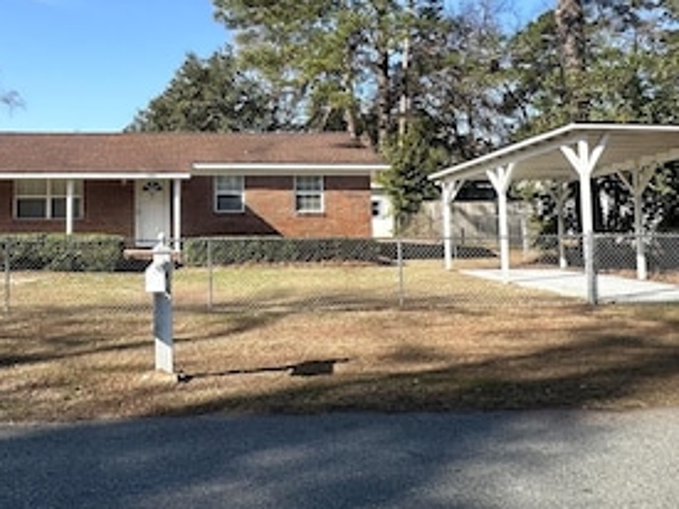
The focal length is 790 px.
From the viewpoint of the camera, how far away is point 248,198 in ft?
78.8

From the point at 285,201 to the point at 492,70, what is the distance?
1306cm

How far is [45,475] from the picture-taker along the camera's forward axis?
14.5ft

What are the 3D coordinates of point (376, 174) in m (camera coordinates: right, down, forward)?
(1.07, -2.62, 25.55)

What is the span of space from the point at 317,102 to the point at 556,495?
29989mm

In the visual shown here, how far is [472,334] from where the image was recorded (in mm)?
9801

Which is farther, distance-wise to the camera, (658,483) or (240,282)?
(240,282)

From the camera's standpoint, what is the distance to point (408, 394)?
6.74 meters

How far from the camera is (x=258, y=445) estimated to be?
5.21 meters

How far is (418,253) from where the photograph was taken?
25016 mm

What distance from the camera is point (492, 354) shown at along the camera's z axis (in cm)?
857

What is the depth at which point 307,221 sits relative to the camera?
24.2m

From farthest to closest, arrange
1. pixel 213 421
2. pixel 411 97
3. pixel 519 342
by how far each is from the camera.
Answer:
pixel 411 97
pixel 519 342
pixel 213 421

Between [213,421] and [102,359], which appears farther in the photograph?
[102,359]

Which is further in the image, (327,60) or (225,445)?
(327,60)

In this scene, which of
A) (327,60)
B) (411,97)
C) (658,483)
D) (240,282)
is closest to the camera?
(658,483)

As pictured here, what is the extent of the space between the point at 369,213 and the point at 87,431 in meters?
19.4

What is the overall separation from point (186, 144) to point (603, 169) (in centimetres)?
1261

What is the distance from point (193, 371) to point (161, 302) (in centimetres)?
77

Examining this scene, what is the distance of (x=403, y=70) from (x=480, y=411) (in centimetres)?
3002

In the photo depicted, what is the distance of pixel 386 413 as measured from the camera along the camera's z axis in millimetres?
6157

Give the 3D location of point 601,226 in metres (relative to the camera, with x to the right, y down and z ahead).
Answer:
(7.48, -0.97, 24.84)

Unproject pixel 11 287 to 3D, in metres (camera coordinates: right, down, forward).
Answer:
(-6.16, 0.65, 14.11)
